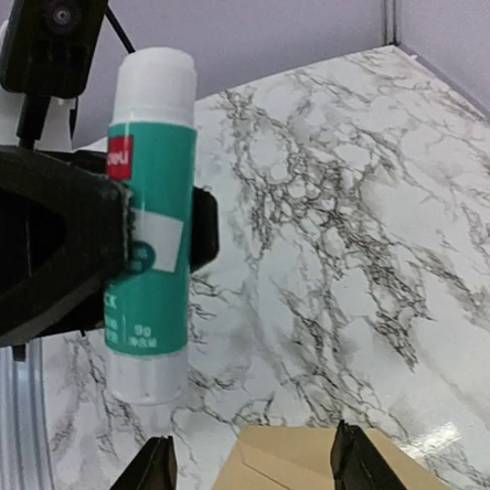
Q: If a marble started at the green glue stick at column 152, row 130 and rolled straight toward the left edge of the photo, would it cross the photo's centre line?
A: no
Q: In the OpenGL convention, where the camera looks down the negative z axis, which object has the more negative z value, the envelope at column 275, row 481 or the green glue stick at column 152, row 130?
A: the envelope
Q: Making a collage where they overlap and the real depth order is kept, which of the green glue stick at column 152, row 130 or the envelope at column 275, row 481 goes behind?
A: the envelope
Q: If a robot asked for the leftmost of the envelope at column 275, row 481 and the green glue stick at column 152, row 130 picked the envelope at column 275, row 481, did it make a mistake?
A: yes
Q: Calling sorted(objects, key=lambda o: o.y) on pixel coordinates with y pointing down, which is last, the envelope at column 275, row 481 or the green glue stick at column 152, row 130?
A: the envelope
